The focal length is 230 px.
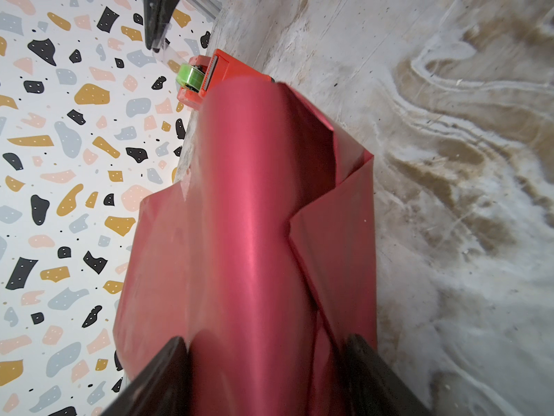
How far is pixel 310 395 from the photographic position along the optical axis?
0.07 metres

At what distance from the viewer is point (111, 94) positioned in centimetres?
49.8

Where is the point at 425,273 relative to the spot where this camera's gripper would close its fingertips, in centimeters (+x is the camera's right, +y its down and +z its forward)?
(7.0, -2.8, 1.3)

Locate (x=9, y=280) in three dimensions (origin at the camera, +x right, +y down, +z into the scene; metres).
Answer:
(-0.467, 0.117, 0.380)

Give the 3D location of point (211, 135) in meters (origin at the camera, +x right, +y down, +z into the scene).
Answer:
(-0.024, -0.024, 0.084)

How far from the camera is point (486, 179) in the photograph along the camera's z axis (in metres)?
0.10

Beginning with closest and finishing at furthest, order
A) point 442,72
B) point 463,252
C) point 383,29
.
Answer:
point 463,252 → point 442,72 → point 383,29

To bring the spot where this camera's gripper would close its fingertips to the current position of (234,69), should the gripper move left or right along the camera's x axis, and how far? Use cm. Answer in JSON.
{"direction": "left", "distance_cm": 3.8}

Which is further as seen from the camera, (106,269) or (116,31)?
(116,31)

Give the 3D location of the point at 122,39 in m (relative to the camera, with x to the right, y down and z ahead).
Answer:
(-0.343, -0.347, 0.518)

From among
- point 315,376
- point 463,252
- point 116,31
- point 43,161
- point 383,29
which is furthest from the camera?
point 116,31

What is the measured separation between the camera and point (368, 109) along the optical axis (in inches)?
6.06

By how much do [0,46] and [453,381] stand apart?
712mm

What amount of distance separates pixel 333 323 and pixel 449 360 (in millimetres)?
53

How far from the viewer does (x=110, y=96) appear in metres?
0.50

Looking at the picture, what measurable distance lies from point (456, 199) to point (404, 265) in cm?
3.4

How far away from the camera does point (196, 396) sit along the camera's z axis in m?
0.07

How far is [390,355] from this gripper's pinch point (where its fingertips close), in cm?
5.8

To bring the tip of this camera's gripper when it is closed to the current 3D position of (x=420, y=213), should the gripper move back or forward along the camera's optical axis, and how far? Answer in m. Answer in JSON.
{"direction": "forward", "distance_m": 0.021}

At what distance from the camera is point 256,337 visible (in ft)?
0.20

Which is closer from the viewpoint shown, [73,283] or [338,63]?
[338,63]

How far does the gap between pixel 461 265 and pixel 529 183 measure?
0.04 m

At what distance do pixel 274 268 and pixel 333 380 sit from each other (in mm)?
42

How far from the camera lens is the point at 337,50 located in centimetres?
19.5

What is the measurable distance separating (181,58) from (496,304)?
0.72 meters

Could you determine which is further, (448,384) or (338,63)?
(338,63)

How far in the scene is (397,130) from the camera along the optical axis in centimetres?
13.4
